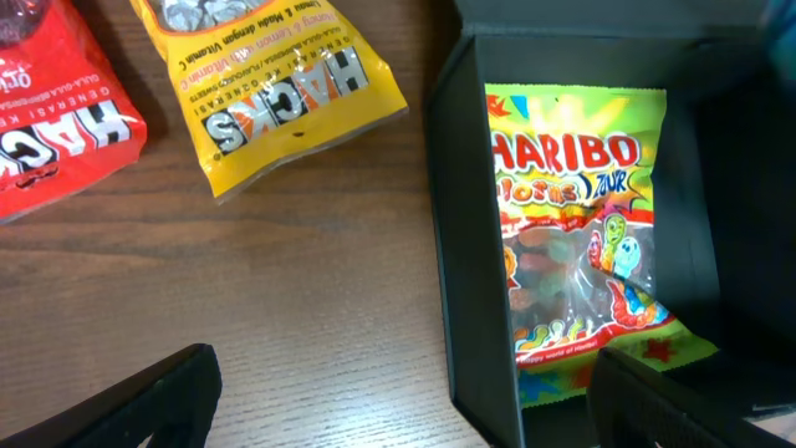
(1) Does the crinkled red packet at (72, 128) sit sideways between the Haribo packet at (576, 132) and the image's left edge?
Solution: Yes
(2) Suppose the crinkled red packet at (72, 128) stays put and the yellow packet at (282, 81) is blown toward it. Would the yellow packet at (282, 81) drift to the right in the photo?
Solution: No
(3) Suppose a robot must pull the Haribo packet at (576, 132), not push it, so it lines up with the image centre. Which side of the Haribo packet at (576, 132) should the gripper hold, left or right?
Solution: Left
